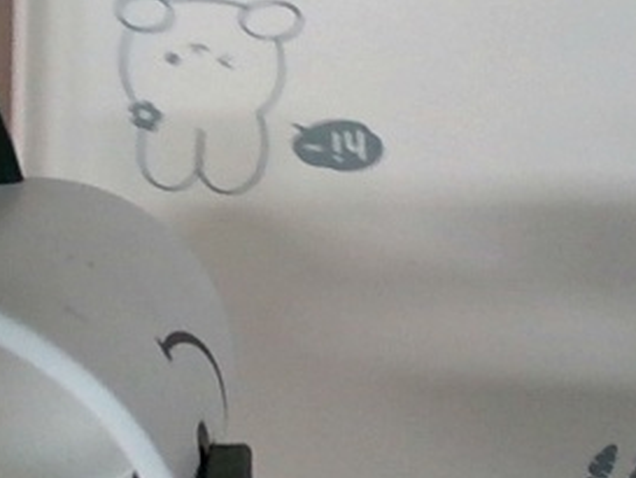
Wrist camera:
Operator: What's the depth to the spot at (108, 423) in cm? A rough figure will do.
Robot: 13 cm
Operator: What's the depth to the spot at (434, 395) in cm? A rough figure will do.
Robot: 29 cm
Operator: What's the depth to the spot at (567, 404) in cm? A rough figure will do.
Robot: 29 cm
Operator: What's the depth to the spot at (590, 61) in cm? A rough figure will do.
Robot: 26 cm
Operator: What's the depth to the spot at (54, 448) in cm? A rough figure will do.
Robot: 21 cm
